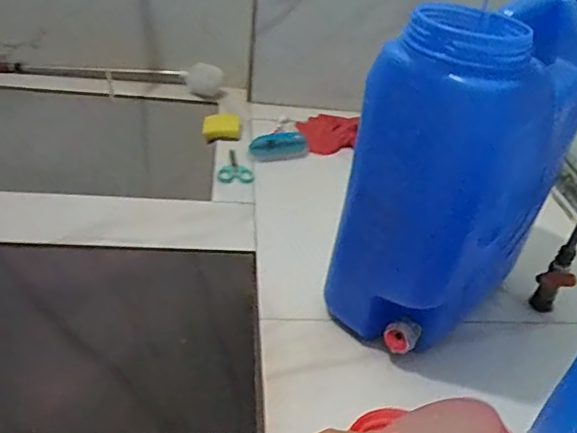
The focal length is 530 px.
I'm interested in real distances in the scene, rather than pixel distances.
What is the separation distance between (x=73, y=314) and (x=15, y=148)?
2.098 feet

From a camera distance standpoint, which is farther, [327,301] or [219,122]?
[219,122]

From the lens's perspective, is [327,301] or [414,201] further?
[327,301]

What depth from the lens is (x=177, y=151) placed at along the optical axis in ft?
4.39

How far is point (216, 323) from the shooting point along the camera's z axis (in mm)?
962

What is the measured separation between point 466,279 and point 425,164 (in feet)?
0.52

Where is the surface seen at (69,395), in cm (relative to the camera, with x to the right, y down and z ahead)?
(-43.1, 35.4, 105.4)

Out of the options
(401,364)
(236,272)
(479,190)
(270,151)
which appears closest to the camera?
(479,190)

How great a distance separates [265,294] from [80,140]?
0.74 m

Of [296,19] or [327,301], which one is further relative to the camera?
[296,19]

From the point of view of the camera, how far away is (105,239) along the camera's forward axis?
2.666 feet

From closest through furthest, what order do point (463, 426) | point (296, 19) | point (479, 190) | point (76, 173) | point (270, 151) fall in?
point (463, 426) < point (479, 190) < point (270, 151) < point (296, 19) < point (76, 173)

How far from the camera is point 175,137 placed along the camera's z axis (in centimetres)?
131.4

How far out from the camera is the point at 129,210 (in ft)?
2.91

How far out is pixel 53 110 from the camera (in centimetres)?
124.1

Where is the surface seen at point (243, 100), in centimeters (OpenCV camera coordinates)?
(-10.5, -27.1, 124.6)

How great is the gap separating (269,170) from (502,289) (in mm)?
465

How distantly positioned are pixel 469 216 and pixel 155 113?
89.2 centimetres

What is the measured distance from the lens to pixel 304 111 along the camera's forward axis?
120.3 cm

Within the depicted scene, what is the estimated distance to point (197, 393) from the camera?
43.11 inches

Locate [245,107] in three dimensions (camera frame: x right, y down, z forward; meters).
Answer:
(-0.099, -0.253, 1.242)

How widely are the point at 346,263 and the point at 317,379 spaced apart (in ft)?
0.49

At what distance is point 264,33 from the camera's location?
1201mm
